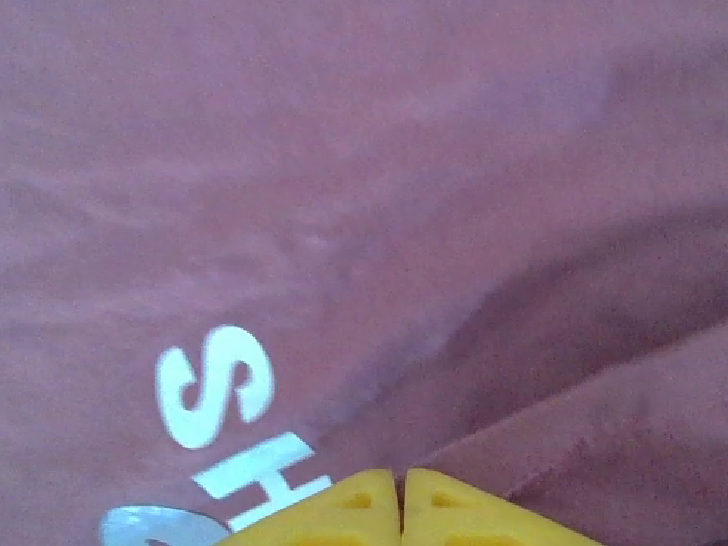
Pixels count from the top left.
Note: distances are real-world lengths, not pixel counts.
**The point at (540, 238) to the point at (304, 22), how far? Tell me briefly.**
I get 78 millimeters.

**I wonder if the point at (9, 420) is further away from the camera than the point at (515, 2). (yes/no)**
yes

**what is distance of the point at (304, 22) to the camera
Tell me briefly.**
Depth: 143 millimeters.

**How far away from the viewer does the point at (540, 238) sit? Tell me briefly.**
The point at (540, 238) sits about 134 millimeters away.

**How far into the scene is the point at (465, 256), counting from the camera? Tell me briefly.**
Approximately 139 millimeters.

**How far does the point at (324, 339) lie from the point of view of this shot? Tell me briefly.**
149 millimeters.

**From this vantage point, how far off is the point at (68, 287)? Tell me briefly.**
The camera is 166 millimeters from the point at (68, 287).

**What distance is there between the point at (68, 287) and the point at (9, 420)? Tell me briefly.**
It comes to 46 millimeters.

